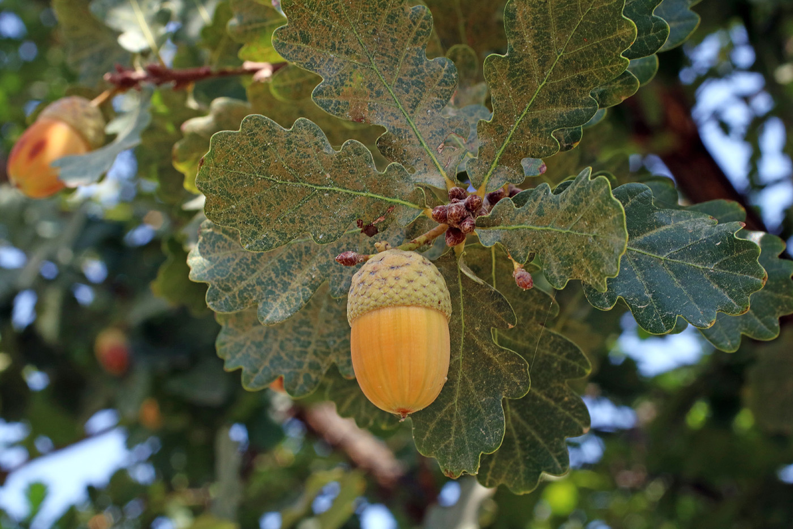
Q1. Depth to the green oak leaf at (545, 392), please.
A. 433 millimeters B. 43 millimeters C. 94 millimeters D. 201 millimeters
A1. D

Q2. Depth to the yellow acorn at (400, 330), please.
A. 233 millimeters B. 163 millimeters C. 334 millimeters
A2. B

Q3. Depth to the surface at (587, 59), please.
A. 171 millimeters B. 358 millimeters
A3. A

Q4. Depth to the out-of-focus branch at (184, 73), please.
A. 761 millimeters B. 440 millimeters C. 255 millimeters
A4. C

Q5. Depth to the acorn cap at (397, 284), please.
A. 95 millimeters B. 487 millimeters C. 163 millimeters D. 282 millimeters
A5. C

Q6. Depth to the surface at (416, 121), please.
A. 256 millimeters B. 130 millimeters C. 182 millimeters
A6. C

